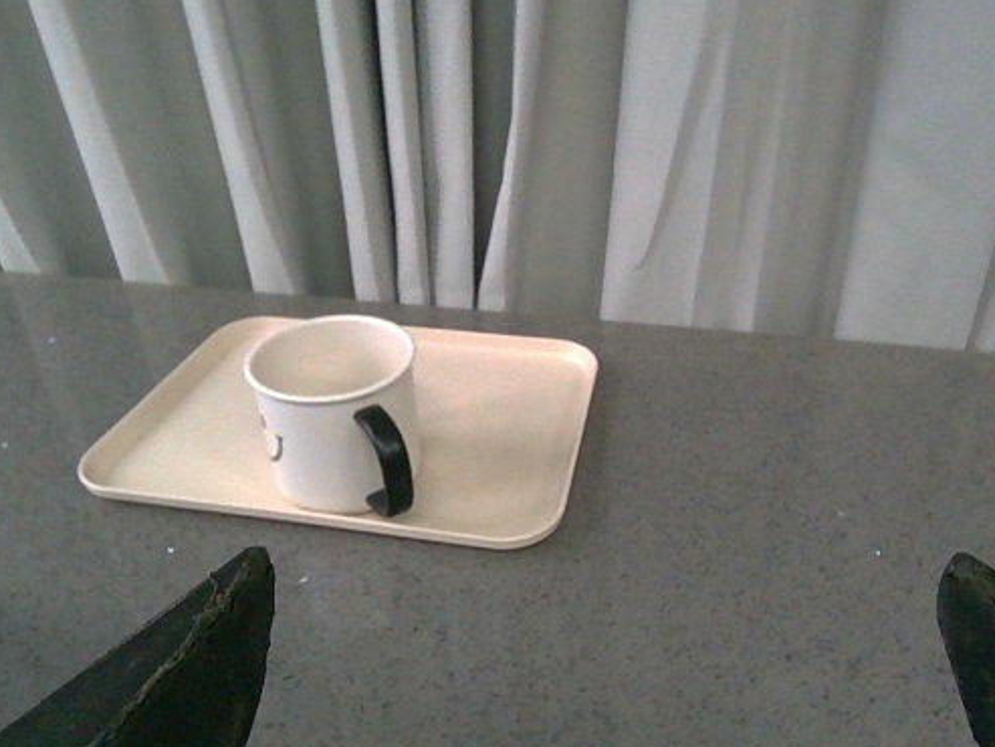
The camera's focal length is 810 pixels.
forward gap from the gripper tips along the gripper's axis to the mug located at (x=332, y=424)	286 mm
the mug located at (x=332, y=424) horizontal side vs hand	Left
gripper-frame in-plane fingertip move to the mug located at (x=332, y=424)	Left: 120 mm, then down: 158 mm
